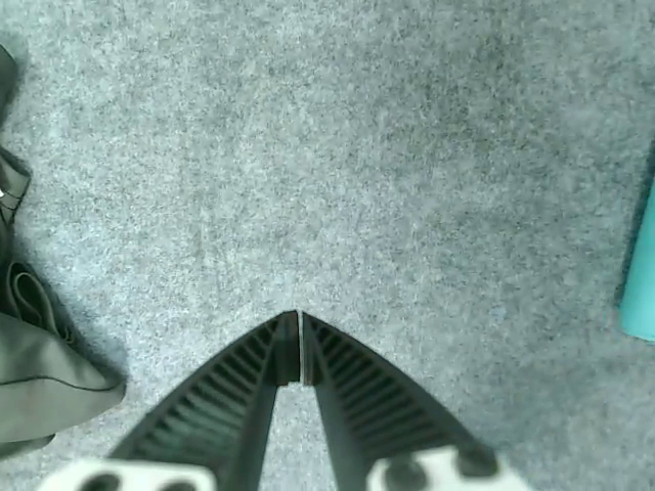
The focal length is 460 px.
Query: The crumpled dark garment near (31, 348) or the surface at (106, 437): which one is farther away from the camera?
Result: The surface at (106, 437)
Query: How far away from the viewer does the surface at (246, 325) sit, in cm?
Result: Approximately 24.6cm
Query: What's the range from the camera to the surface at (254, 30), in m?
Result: Approximately 0.215m
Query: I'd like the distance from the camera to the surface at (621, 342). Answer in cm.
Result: Approximately 24.2cm
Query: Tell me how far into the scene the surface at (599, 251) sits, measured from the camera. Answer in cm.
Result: Approximately 23.2cm
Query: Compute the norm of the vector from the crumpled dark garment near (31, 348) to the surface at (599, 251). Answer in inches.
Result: Approximately 11.0in
